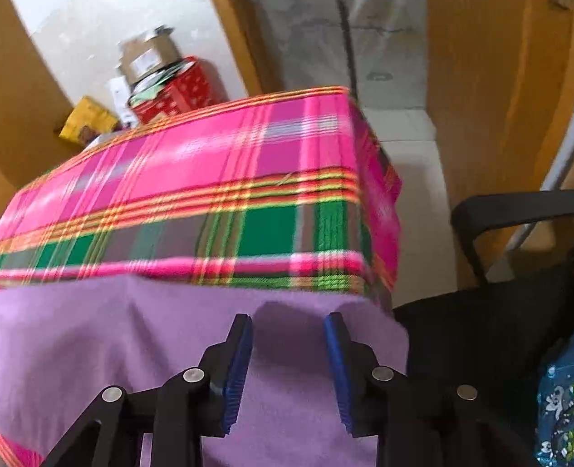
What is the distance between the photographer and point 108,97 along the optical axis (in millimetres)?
1037

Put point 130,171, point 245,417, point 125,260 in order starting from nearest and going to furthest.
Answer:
1. point 245,417
2. point 125,260
3. point 130,171

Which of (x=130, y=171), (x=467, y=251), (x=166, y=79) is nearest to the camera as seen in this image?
(x=130, y=171)

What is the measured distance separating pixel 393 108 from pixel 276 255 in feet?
4.930

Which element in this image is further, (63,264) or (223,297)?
(63,264)

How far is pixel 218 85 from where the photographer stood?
102.0 cm

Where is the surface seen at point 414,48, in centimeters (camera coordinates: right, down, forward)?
(61.4, -91.5, 105.1)

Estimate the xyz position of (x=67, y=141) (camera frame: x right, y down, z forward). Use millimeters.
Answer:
(-1118, -489, 1051)

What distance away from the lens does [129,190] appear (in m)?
0.237

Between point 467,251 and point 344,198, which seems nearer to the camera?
point 344,198

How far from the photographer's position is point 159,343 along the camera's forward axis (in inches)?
5.55

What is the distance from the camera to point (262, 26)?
1016mm

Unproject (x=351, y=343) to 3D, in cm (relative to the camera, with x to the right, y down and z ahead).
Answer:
(2.3, 3.9, 9.2)

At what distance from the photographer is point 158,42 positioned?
2.606ft

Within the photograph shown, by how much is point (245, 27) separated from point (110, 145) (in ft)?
2.863

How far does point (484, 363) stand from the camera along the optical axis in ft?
0.989

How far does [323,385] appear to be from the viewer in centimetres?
11.7

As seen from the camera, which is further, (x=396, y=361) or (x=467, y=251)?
(x=467, y=251)

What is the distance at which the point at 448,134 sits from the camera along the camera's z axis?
2.959 feet

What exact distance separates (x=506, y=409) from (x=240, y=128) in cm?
50.0

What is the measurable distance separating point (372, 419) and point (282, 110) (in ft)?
0.823

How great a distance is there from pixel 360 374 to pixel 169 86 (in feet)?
3.377

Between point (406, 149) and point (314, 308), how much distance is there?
121.7 cm
